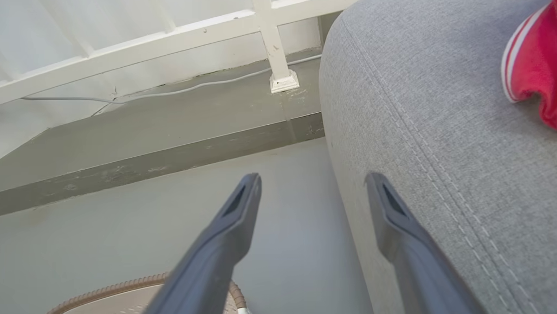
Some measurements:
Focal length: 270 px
Of the spot at pixel [353, 276] and the spot at pixel [408, 239], which has the smaller depth? the spot at pixel [408, 239]
I want to know how far the spot at pixel [503, 43] is from the camera. 14.8 cm
The spot at pixel [95, 126] — depth? 78.8 cm
Less than 100 cm between the lens and the spot at pixel [44, 260]? Answer yes or no. yes
the depth at the spot at pixel [148, 75]? 89.6 cm
Give the depth of the spot at pixel [183, 120] relative to the camera. 69.1 cm
Give an estimate of the distance between the spot at pixel [353, 276] and the spot at pixel [408, 239]. 38.1 cm
